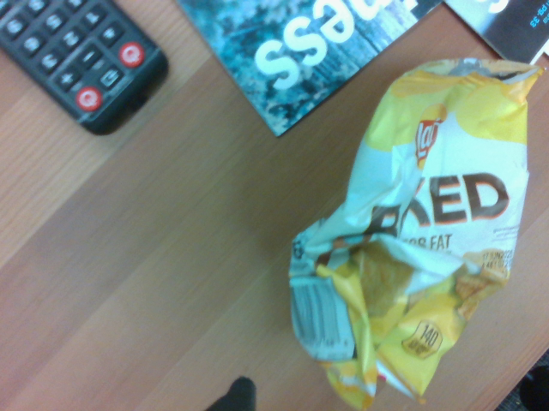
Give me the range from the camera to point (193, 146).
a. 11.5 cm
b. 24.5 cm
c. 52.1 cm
b.
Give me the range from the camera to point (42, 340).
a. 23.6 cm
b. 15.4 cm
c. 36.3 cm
a.
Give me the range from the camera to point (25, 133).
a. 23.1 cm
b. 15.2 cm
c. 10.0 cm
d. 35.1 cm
a.
